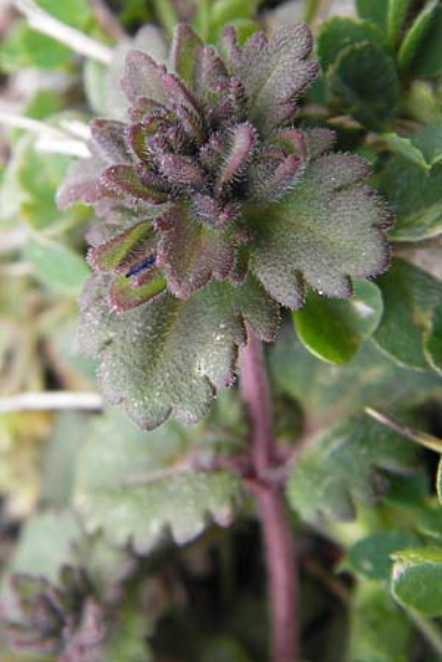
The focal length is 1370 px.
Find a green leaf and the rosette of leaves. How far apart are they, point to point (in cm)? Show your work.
Green leaf: pixel (171, 346), depth ≈ 6.7 cm
Rosette of leaves: pixel (212, 216), depth ≈ 6.4 cm
Gap across the image ≈ 0.6 cm
Depth gap = 6.7 − 6.4 = 0.3 cm
Straight-line distance = √(gap across the image² + depth gap²) = √(0.6² + 0.3²) = 0.7 cm
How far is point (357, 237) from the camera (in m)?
0.064
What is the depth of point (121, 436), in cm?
8.7
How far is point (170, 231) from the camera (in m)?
0.065
